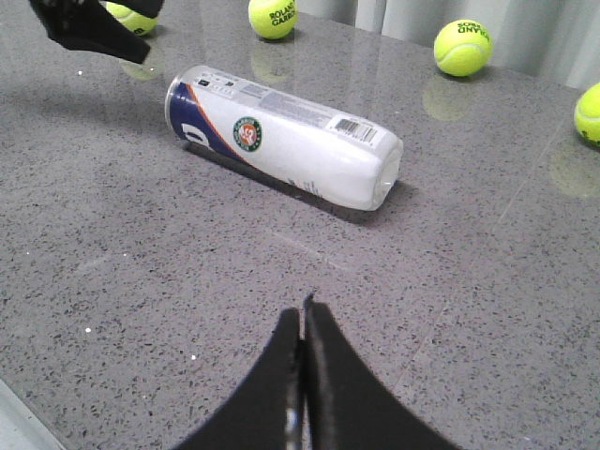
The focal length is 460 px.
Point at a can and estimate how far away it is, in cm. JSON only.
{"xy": [332, 154], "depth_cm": 35.0}
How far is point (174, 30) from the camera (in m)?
0.679
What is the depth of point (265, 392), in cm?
7.6
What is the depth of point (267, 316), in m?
0.310
